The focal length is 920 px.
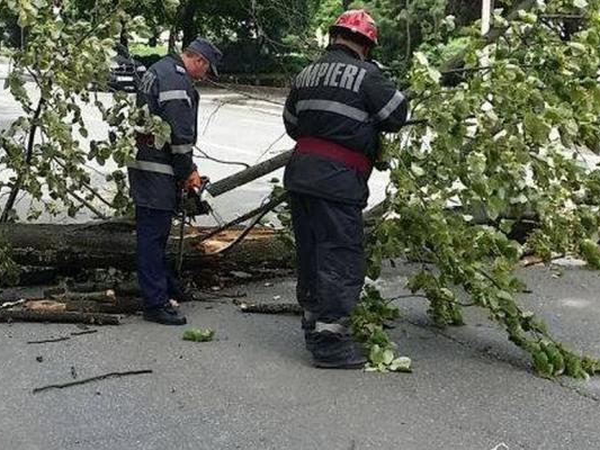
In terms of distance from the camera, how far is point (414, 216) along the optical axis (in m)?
5.08

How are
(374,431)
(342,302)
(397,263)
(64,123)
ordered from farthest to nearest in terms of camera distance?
(397,263) → (64,123) → (342,302) → (374,431)

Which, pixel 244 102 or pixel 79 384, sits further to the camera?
pixel 244 102

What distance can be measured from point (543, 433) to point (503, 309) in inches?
40.5

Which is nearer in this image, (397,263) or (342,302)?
(342,302)

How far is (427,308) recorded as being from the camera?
5903 millimetres

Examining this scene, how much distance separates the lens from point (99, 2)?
592cm

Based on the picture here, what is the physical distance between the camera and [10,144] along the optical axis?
5.84m

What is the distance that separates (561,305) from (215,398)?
2828 mm

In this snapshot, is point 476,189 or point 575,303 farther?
point 575,303

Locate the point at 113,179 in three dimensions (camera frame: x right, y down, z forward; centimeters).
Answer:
(-126, -31, 617)

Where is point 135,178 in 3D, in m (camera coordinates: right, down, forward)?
(-0.99, -0.28, 5.48)

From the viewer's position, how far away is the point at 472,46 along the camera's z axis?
4.84 m

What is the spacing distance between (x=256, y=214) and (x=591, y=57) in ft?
8.39

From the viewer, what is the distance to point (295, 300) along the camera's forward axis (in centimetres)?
612

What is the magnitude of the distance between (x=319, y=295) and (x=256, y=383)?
1.88 ft

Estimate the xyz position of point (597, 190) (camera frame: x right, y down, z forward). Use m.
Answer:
(1.54, -0.18, 4.83)

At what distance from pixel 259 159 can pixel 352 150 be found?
318 inches

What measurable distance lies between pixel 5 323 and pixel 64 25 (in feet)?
6.15

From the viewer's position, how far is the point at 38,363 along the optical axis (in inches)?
188

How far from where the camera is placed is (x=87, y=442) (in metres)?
3.80

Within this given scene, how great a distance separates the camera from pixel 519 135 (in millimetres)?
4636

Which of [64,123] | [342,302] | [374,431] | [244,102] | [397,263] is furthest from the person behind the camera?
[244,102]
